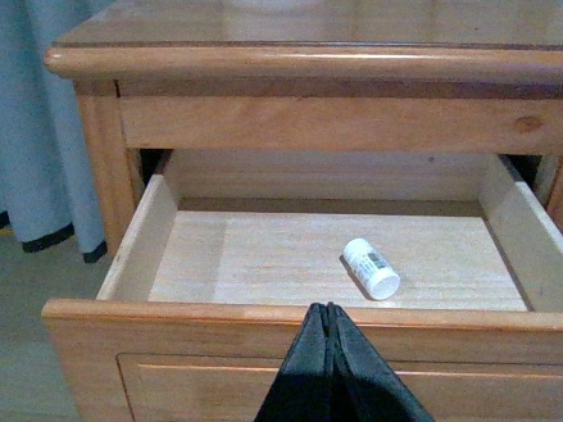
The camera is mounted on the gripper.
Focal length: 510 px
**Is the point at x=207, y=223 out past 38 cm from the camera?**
yep

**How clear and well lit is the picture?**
The picture is fairly clear, with soft, even lighting that shows the scene well.

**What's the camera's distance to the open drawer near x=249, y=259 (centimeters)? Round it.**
48 cm

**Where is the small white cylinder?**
In the open drawer

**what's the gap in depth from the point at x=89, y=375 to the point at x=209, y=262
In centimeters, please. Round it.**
17 cm

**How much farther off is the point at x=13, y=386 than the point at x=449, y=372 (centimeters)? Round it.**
40 cm

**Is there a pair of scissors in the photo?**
No, there are no scissors in view.

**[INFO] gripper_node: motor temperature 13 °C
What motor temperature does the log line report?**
13 °C

